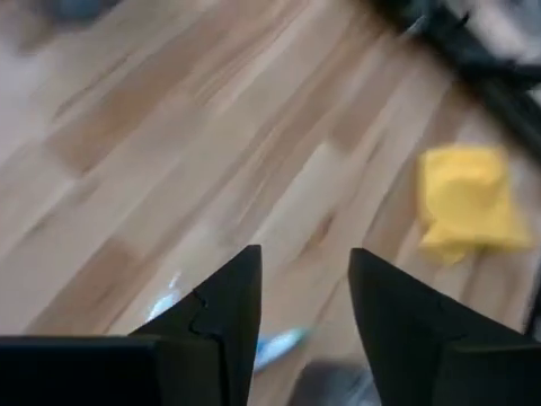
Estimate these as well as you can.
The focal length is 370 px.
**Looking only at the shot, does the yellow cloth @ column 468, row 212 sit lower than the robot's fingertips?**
No.

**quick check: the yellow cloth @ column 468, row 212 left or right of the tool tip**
Right.

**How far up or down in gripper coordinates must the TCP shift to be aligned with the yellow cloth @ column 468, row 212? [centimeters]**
Down 8.3 cm.

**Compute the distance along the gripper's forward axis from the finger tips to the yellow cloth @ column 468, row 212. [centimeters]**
26.5 cm.

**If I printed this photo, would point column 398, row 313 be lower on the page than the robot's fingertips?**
Yes.

